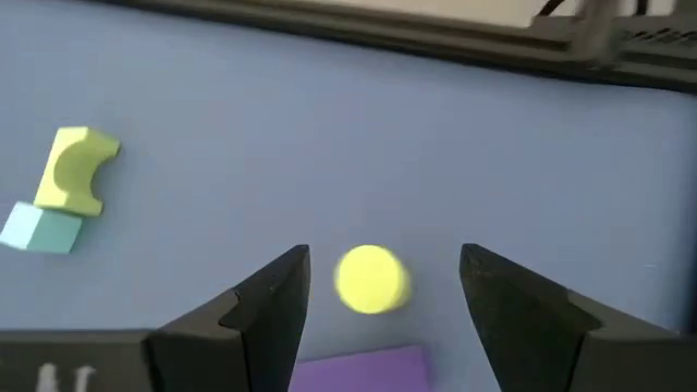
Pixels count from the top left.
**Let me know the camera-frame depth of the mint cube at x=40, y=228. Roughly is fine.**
Roughly 246 millimetres

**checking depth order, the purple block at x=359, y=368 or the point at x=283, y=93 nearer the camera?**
The purple block at x=359, y=368

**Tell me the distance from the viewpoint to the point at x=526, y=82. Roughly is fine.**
Roughly 209 millimetres

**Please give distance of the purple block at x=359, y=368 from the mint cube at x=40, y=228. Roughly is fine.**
Roughly 242 millimetres

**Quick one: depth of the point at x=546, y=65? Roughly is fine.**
Roughly 200 millimetres

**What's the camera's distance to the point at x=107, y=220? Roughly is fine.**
Roughly 265 millimetres

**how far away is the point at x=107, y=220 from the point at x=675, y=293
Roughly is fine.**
Roughly 355 millimetres

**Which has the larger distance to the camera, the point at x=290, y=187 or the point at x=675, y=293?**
The point at x=290, y=187

